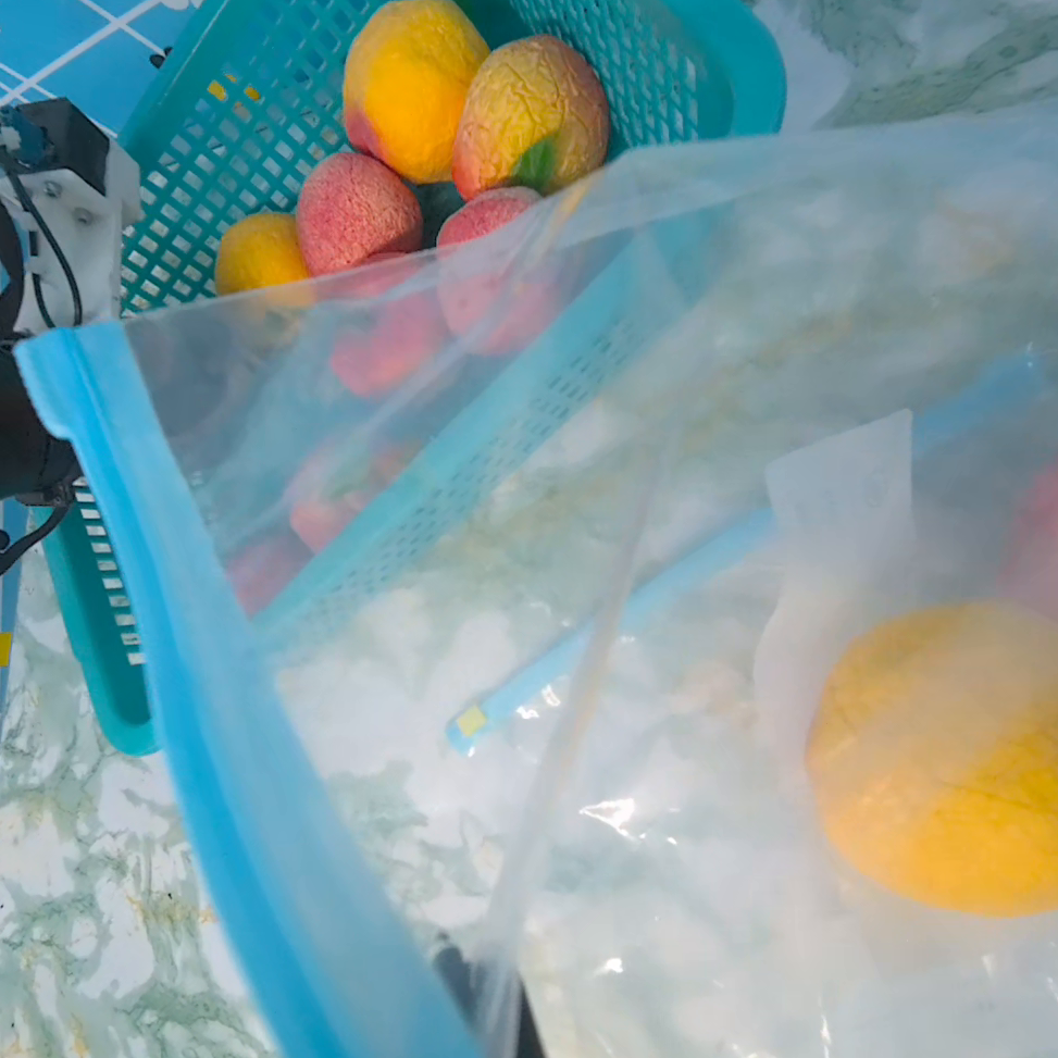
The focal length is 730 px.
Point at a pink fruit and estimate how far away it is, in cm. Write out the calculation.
Location: (357, 210)
Endpoints: (295, 224), (410, 190)
Size in pixels = sqrt((410 - 295)**2 + (224 - 190)**2) = 120 px
True size ~ 5.8 cm
Depth = focal length * true size / size in pixels = 730 * 5.8 / 120 = 35.3 cm
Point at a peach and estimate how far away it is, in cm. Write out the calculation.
Location: (531, 133)
Endpoints: (460, 120), (607, 111)
Size in pixels = sqrt((607 - 460)**2 + (120 - 111)**2) = 147 px
True size ~ 6.2 cm
Depth = focal length * true size / size in pixels = 730 * 6.2 / 147 = 30.8 cm
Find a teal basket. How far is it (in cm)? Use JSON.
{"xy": [234, 128], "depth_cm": 39.0}
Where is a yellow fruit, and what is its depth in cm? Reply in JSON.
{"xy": [415, 55], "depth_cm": 32.7}
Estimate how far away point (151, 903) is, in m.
0.452
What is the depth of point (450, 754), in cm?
34.7
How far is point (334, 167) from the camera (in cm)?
35.0
